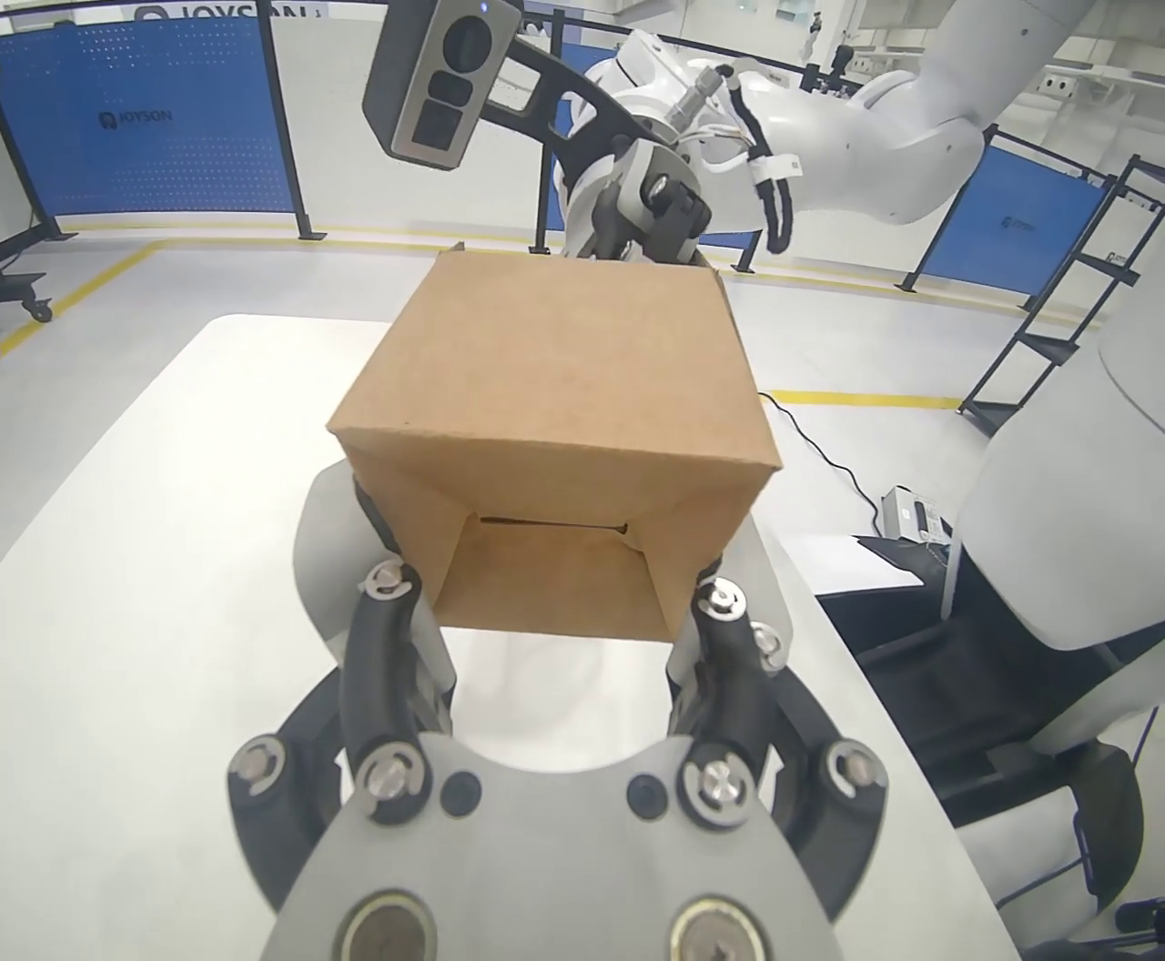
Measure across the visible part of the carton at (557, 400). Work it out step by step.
True span: about 10.2 cm
Endpoints: (542, 631), (567, 261)
Apparent span = sqrt((567 - 542)^2 + (631 - 261)^2) = 371 px
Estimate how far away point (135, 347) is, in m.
1.578
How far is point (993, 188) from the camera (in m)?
2.722
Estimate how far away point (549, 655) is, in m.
0.280
